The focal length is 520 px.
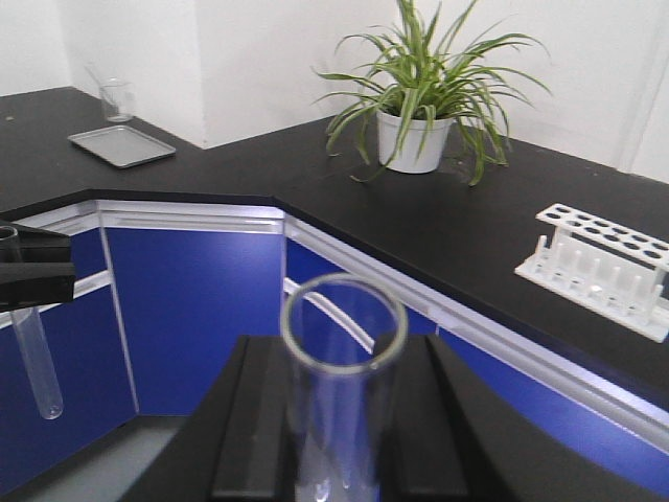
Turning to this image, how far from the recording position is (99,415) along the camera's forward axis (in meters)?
1.272

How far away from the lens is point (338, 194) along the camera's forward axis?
41.26 inches

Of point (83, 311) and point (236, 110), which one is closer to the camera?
point (83, 311)

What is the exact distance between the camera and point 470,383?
0.298 feet

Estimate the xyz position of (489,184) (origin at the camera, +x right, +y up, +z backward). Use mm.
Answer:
(338, 108, -1128)

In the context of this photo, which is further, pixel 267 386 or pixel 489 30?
pixel 489 30

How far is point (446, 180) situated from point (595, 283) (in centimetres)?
43.1

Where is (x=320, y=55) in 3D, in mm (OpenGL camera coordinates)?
(-39, 476, -1381)

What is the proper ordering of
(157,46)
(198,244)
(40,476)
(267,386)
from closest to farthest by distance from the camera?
(267,386)
(198,244)
(157,46)
(40,476)

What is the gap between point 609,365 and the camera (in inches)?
26.10

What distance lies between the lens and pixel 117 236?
1.080m

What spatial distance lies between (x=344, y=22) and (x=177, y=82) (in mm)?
495

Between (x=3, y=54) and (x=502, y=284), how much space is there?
1487mm

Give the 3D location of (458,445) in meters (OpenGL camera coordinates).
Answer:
(0.019, -0.033, -0.081)

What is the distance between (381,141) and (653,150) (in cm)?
63.2

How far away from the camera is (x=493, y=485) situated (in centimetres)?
6.7

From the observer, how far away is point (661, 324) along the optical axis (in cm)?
72.1

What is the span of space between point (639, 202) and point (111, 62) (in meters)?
1.324

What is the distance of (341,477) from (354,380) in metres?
0.023

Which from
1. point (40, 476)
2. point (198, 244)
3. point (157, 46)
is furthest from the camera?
point (40, 476)

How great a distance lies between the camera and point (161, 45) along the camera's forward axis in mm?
1190

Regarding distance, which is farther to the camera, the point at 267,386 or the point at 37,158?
the point at 37,158

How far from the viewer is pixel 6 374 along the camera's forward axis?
105.0 cm
